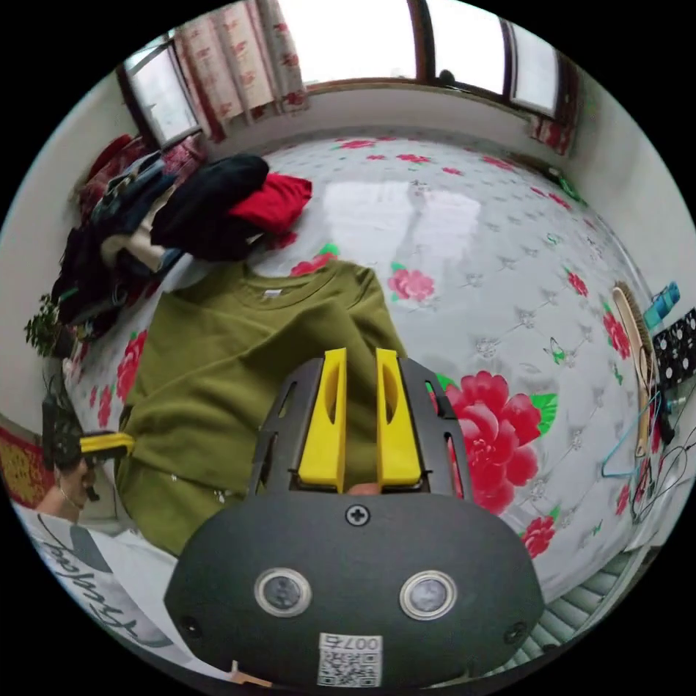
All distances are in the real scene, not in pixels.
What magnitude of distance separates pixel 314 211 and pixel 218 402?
53.5 centimetres

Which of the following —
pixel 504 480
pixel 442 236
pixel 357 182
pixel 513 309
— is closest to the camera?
pixel 504 480

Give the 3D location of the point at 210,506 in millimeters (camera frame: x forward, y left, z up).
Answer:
(217, 217, -245)

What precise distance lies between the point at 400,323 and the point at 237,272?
368 millimetres

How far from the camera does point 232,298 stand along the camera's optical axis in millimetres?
385

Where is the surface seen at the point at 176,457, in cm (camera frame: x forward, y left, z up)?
(24.7, 29.6, -18.5)

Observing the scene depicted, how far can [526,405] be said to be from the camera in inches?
9.46

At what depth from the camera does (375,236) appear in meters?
0.428

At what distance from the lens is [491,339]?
0.295 meters

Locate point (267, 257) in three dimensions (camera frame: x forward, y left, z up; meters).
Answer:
(0.438, 0.191, 0.216)

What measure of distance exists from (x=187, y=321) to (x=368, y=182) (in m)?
0.686

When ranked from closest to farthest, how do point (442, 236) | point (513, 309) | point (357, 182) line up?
point (513, 309) < point (442, 236) < point (357, 182)

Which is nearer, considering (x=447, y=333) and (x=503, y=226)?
(x=447, y=333)

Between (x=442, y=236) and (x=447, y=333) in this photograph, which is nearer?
(x=447, y=333)

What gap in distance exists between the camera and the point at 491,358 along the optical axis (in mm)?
282

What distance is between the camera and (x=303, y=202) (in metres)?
0.466

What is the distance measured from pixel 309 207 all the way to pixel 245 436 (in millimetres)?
601

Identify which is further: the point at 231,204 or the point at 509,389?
the point at 231,204

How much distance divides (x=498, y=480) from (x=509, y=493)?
1.30 inches

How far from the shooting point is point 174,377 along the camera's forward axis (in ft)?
1.011

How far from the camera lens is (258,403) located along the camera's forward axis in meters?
0.265

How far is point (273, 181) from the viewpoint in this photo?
1.346 ft

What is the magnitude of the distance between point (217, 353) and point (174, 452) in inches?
7.72
